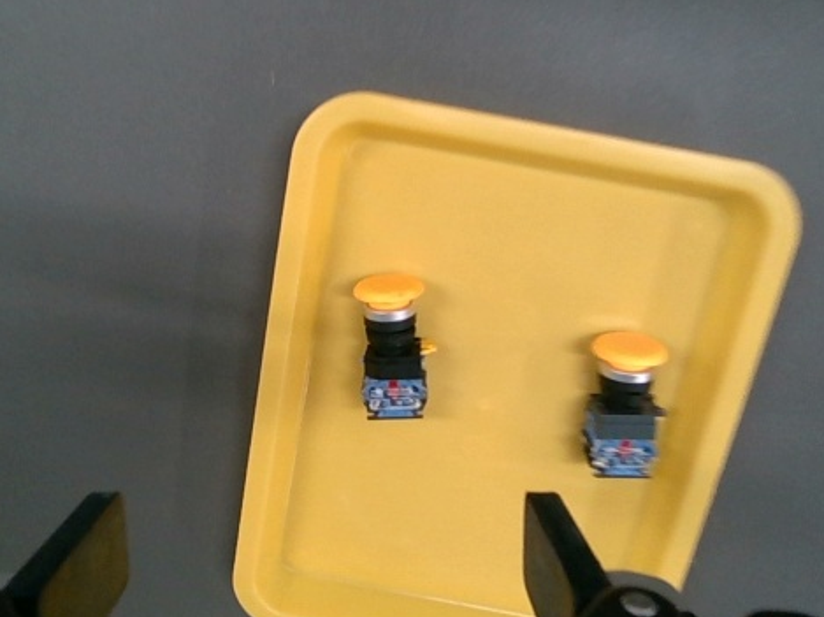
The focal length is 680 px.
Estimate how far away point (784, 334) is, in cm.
39.2
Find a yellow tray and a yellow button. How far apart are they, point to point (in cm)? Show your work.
Yellow tray: at (549, 238), depth ≈ 38.8 cm
Yellow button: at (629, 352), depth ≈ 37.0 cm
Difference in the image plane ≈ 7.4 cm
Depth difference = 38.8 - 37.0 = 1.8 cm
Total distance = √(difference in the image plane² + depth difference²) = √(7.4² + 1.8²) = 7.6 cm
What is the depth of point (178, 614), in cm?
47.1
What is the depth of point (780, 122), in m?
0.36
